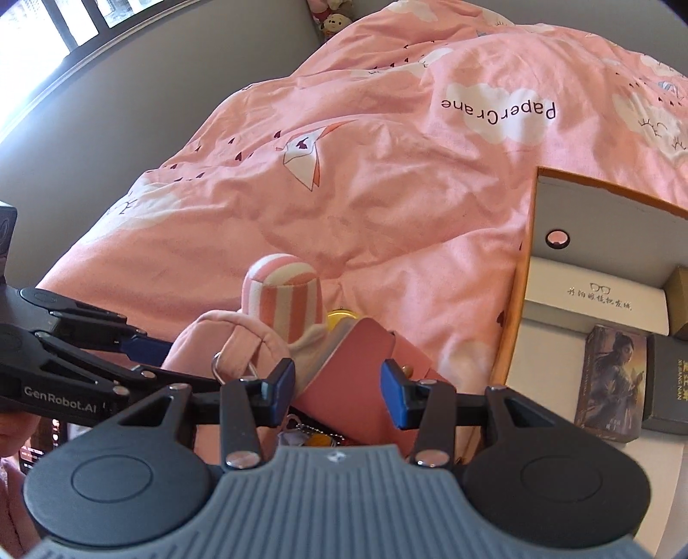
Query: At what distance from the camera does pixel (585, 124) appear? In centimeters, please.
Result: about 28.4 cm
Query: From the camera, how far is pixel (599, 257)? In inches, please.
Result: about 8.5 in
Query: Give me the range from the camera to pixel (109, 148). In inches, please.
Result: about 37.8 in
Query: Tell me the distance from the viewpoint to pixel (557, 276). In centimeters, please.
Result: about 23.1 cm
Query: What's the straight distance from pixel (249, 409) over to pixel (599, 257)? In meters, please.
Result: about 0.295 m
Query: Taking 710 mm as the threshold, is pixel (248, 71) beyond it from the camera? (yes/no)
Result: yes
